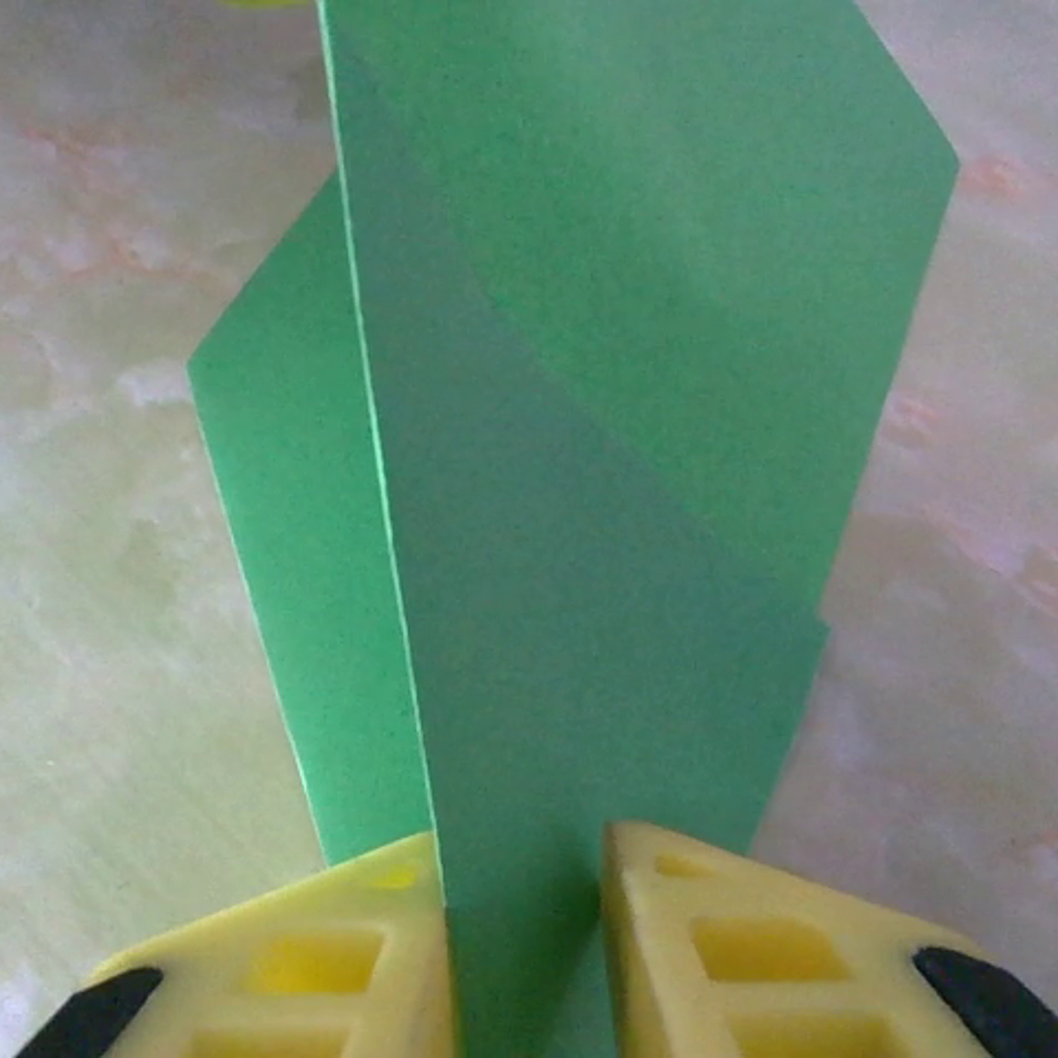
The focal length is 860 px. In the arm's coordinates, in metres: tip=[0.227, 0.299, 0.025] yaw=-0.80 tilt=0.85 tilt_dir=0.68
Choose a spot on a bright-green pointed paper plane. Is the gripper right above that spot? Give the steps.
Bright-green pointed paper plane: pixel (541, 397)
Where the gripper would land: (535, 866)
Offset right in the image ≈ 0.001 m
Offset up in the image ≈ 0.052 m
Image right, in the arm's axes = (cos(yaw), sin(yaw)) = (cos(-0.80), sin(-0.80)) = (0.697, -0.717)
Image up, in the arm's axes = (-sin(yaw), cos(yaw)) = (0.717, 0.697)
Move = offset right * image right + offset up * image up = 0.001 * (0.697, -0.717) + 0.052 * (0.717, 0.697) = (0.038, 0.036) m
Target = tip + move = (0.227, 0.299) + (0.038, 0.036) = (0.265, 0.335) m
Length of the move = sqrt(0.038^2 + 0.036^2) = 0.052 m
Lined up (within 0.02 m)? 0.052 >= 0.02, so no
